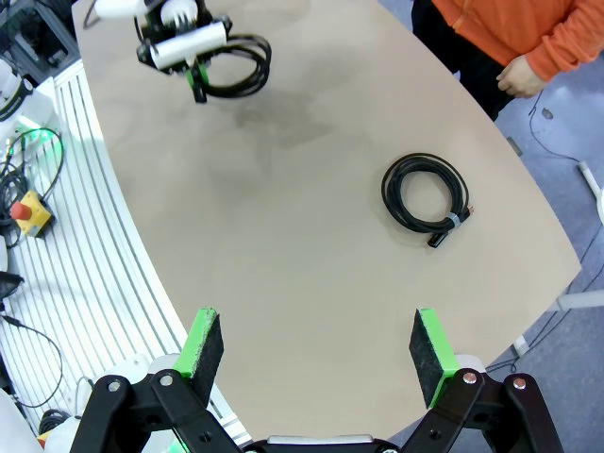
Prompt: From the camera, how far is the spot at x=494, y=196?
Response: 48.7 centimetres

Prompt: From the camera, how far is the spot at x=448, y=213?
Response: 48.1 centimetres

Prompt: From the camera, how far is the spot at x=511, y=114?
Response: 153.1 centimetres

Prompt: From the camera, how far is the spot at x=374, y=327?
Response: 44.6 centimetres

